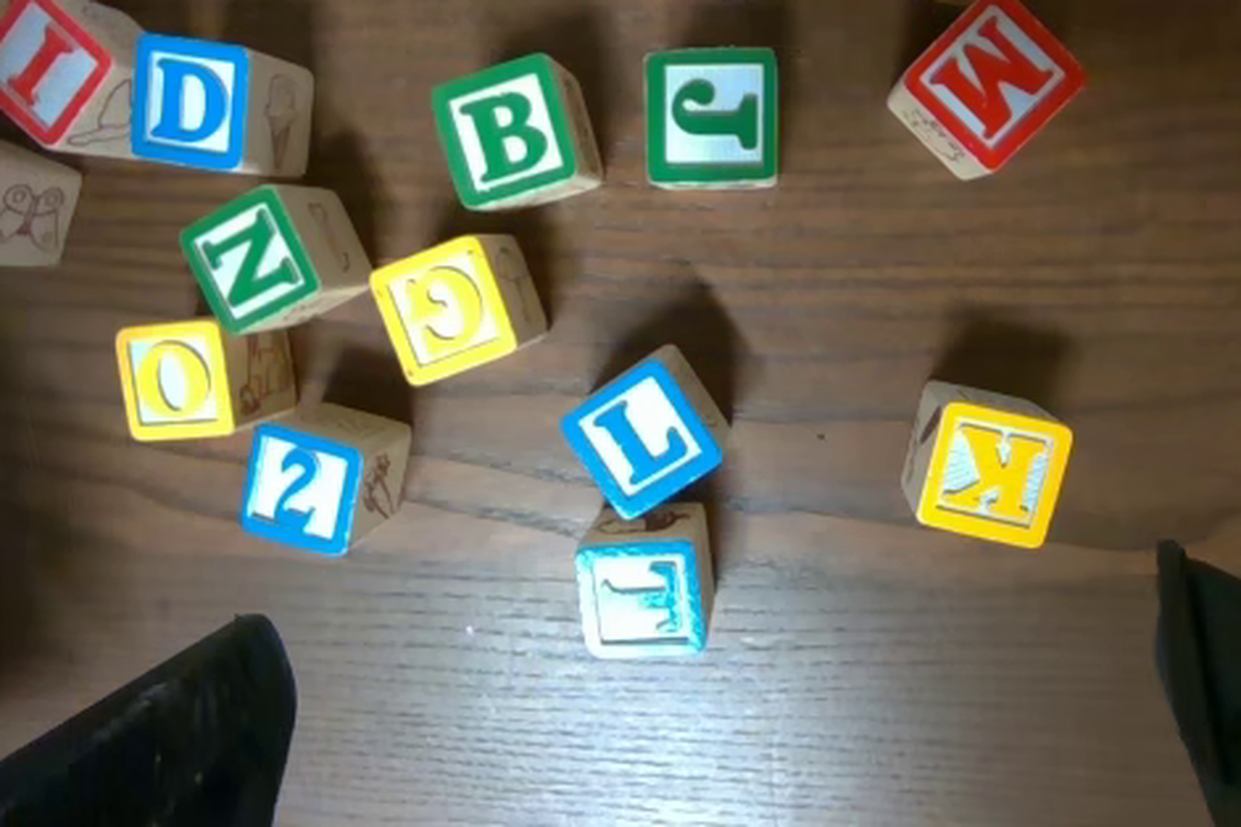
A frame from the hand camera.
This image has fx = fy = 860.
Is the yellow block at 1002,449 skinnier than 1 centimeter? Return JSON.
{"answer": false}
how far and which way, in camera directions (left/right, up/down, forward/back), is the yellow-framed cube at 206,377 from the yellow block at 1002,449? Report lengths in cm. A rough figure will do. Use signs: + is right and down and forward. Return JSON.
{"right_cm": -19, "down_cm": -2, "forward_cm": 2}
